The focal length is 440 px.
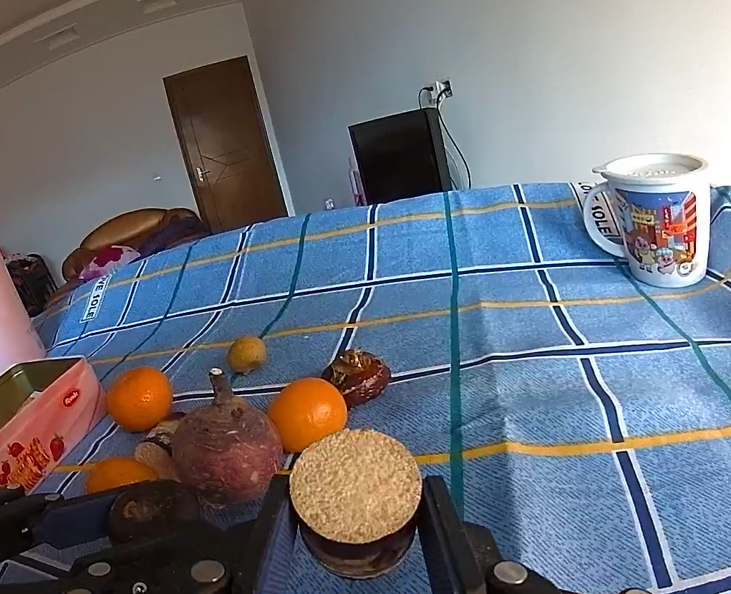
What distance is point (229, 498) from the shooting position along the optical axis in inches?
6.48

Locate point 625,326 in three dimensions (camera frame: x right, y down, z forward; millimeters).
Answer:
(167, 13, 249)

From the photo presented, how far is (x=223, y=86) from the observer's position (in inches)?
156.22

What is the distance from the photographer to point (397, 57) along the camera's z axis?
184.5 centimetres

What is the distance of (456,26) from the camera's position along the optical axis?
1407 millimetres

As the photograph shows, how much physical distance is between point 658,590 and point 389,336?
23.2 cm

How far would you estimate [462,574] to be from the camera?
70 millimetres

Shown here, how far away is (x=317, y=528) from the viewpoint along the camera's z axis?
90mm

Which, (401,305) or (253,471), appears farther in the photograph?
(401,305)

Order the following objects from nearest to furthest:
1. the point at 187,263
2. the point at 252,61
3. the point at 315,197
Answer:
1. the point at 187,263
2. the point at 315,197
3. the point at 252,61

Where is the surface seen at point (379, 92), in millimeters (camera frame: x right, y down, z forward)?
(78, -1067, 2110)

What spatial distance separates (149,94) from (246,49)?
1.067 meters

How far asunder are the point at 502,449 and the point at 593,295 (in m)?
0.187

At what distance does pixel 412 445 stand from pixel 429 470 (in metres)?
0.020

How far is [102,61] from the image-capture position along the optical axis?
3.323 metres

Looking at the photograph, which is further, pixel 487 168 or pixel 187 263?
pixel 487 168

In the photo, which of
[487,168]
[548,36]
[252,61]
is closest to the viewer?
[548,36]

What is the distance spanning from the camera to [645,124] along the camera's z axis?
0.910m

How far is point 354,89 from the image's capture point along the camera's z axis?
2.354 metres

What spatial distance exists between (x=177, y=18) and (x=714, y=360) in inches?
192.51

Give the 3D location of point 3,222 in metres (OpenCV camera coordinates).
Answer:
(-3.518, -0.937, 3.232)

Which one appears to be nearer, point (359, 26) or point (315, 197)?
point (359, 26)

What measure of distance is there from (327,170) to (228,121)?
5.318 feet
